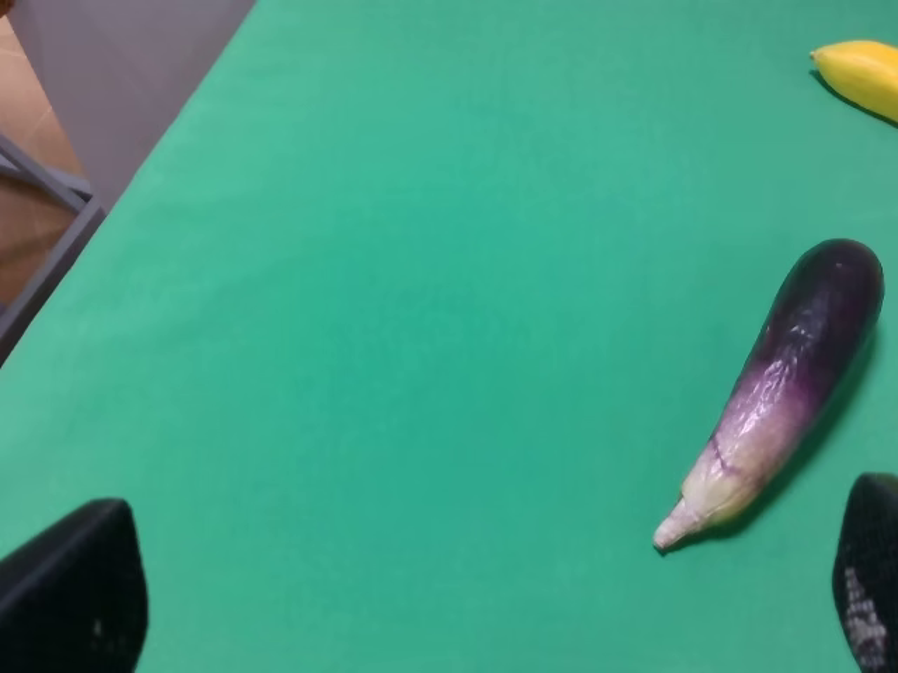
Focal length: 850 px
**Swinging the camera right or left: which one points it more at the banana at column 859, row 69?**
Right.

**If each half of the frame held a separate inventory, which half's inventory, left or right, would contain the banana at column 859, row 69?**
Right.

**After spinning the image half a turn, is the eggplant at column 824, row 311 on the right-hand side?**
No.

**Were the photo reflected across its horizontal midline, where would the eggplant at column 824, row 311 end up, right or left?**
Right.

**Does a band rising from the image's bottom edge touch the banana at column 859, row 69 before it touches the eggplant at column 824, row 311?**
No.

